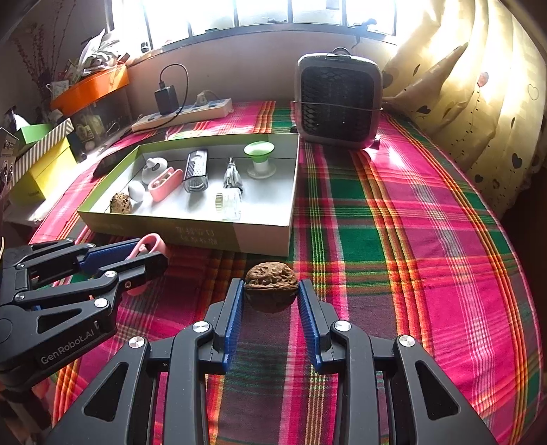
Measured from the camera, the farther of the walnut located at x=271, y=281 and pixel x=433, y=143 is pixel x=433, y=143.
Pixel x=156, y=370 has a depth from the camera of 6 centimetres.
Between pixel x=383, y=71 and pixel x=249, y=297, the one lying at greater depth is pixel x=383, y=71.
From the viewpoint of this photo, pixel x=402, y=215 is 19 centimetres away.
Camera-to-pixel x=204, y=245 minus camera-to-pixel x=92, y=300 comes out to 9 centimetres.
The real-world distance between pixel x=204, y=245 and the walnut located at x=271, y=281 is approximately 8 centimetres.
